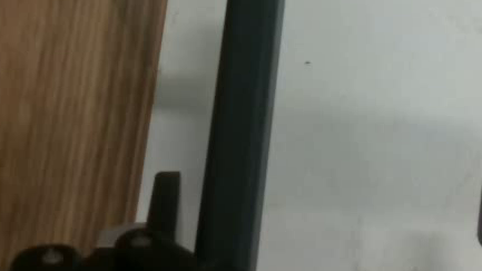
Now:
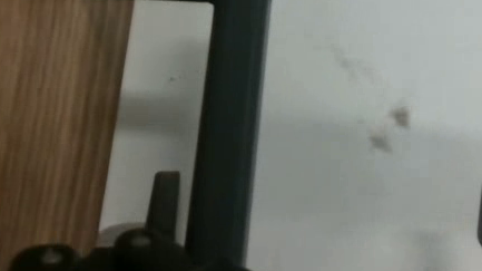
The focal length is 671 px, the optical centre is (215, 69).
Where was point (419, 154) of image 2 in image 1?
out of view
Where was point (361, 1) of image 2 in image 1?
out of view
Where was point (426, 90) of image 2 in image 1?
out of view
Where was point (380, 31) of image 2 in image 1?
out of view
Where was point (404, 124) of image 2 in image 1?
out of view
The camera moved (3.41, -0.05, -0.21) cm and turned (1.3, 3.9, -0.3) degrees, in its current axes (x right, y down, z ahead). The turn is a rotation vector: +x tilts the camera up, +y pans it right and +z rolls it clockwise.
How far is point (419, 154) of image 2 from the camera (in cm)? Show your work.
Same point in image 1: out of view, so can't triangulate
Estimated depth ≈ 23.6 cm
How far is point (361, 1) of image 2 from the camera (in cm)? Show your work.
Same point in image 1: out of view, so can't triangulate
Estimated depth ≈ 25.4 cm
